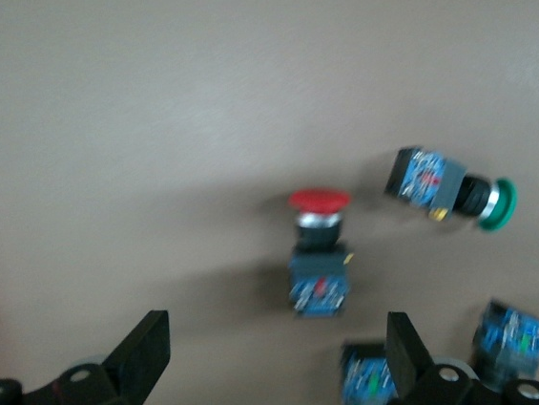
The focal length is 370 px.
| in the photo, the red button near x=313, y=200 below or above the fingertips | above |
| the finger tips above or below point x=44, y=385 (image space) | above |
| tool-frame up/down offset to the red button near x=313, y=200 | up by 4.3 cm |
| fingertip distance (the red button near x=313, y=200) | 9.1 cm |
